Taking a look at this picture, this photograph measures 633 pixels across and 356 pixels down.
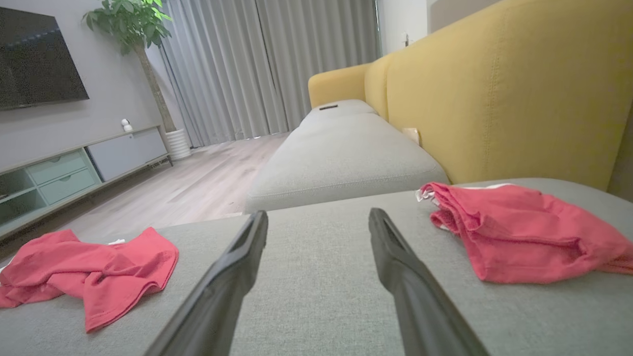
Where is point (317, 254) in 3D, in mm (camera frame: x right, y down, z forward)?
(1, 96, 306)

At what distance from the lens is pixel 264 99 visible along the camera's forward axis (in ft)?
12.151

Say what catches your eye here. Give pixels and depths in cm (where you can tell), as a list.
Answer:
- television [29, 60]
- plant [133, 19]: 270.7 cm

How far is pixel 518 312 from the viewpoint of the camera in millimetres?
194

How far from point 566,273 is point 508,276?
0.143ft

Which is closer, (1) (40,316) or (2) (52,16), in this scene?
(1) (40,316)

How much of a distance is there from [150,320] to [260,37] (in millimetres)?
3800

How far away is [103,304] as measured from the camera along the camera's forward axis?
0.270m

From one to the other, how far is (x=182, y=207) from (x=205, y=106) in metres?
2.597

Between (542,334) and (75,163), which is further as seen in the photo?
(75,163)

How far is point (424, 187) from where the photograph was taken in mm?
347

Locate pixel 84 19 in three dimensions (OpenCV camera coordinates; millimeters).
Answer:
(-2302, -1582, 2469)

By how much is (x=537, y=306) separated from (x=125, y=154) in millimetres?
2943

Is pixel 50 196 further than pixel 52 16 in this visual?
No

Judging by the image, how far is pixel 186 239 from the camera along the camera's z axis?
16.60 inches

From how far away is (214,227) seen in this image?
443mm

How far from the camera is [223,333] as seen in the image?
63 millimetres

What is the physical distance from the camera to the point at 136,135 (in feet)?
8.275
